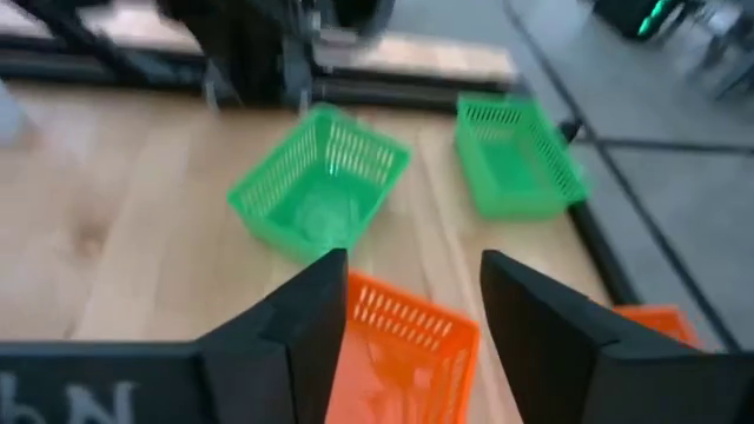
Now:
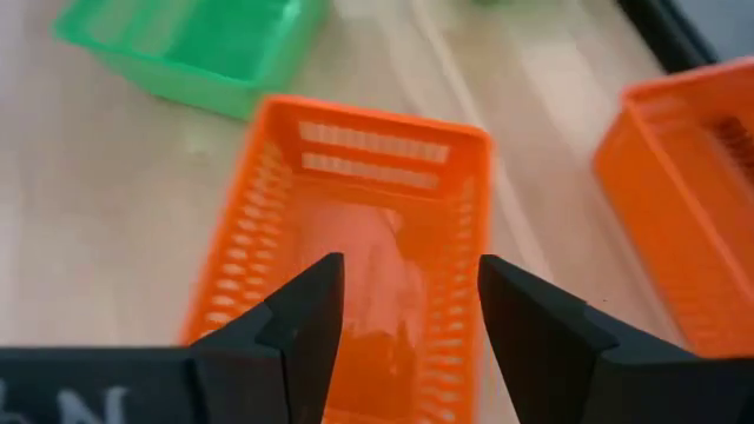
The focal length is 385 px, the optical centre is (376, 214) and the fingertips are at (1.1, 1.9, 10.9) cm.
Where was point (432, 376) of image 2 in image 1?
out of view
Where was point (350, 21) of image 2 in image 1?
[396, 214]
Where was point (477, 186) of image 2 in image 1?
[467, 357]
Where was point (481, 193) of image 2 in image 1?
[469, 362]
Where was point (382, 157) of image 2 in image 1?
[404, 321]
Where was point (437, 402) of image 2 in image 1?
out of view
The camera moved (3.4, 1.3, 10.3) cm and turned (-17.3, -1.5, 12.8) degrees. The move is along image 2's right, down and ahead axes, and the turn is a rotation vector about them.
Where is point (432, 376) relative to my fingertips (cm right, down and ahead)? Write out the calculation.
In image 1: out of view, so can't triangulate
Depth by eye ~ 17.3 cm
Right of the camera = (x - centre x) * depth / focal length = (432 - 376) * 17.3 / 385 = 2.5 cm
Down from the camera = (y - centre y) * depth / focal length = (376 - 214) * 17.3 / 385 = 7.3 cm
Offset = (right, down, depth) - fingertips = (2.5, 7.3, 17.3) - (1.1, 1.9, 10.9) = (1.4, 5.4, 6.4) cm
Is that point where the fingertips would close? no
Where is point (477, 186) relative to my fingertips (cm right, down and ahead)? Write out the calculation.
In image 1: (467, 357)
Lens distortion: small, but there's too little parallax to triangulate reliably
Depth by eye ~ 17.3 cm
Right of the camera = (x - centre x) * depth / focal length = (477 - 376) * 17.3 / 385 = 4.5 cm
Down from the camera = (y - centre y) * depth / focal length = (186 - 214) * 17.3 / 385 = -1.3 cm
Offset = (right, down, depth) - fingertips = (4.5, -1.3, 17.3) - (1.1, 1.9, 10.9) = (3.4, -3.2, 6.4) cm
Is that point where the fingertips would close? no
